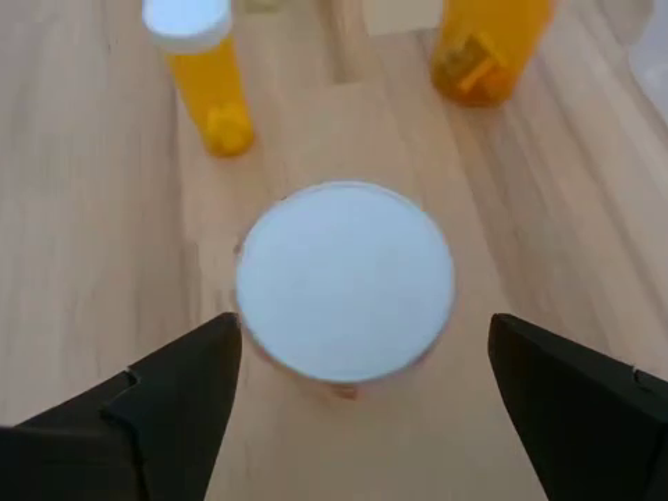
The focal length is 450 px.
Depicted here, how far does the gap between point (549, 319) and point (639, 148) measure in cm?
8.8

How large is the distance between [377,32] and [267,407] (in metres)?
0.175

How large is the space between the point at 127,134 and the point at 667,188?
223 mm

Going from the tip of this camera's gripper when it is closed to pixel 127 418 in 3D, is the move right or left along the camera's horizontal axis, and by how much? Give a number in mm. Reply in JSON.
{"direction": "left", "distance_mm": 36}

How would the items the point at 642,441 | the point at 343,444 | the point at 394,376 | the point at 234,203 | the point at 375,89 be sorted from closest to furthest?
the point at 642,441 < the point at 394,376 < the point at 343,444 < the point at 234,203 < the point at 375,89

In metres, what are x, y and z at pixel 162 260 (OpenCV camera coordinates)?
(-0.065, 0.004, 0.168)

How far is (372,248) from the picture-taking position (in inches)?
3.74

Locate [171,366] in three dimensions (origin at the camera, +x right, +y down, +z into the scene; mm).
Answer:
(-27, 19, 74)

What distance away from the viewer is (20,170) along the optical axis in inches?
7.36

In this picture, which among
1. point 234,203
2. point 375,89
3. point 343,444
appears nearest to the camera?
point 343,444

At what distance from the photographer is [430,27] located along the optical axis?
216 millimetres

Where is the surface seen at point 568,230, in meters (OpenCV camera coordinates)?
(0.089, -0.008, 0.170)

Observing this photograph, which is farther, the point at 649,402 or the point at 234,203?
the point at 234,203

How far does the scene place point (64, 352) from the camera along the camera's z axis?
154mm

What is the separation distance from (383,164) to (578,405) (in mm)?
127

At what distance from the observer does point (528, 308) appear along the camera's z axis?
0.158 m

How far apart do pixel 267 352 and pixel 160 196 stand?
4.60 inches

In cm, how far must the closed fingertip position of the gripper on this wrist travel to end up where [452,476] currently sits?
6.3

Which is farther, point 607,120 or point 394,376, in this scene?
point 607,120

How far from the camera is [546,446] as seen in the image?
8.5cm

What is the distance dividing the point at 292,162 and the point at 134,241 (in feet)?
0.229

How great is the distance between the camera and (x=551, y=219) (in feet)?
0.566

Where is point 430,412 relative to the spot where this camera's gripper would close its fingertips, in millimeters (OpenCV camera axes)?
(22, 33, 35)

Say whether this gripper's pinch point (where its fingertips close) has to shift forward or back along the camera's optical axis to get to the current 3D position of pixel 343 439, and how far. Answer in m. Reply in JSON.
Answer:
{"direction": "forward", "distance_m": 0.033}

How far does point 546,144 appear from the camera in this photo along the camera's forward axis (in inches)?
7.36

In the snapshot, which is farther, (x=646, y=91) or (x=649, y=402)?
(x=646, y=91)

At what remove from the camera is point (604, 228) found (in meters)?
0.170
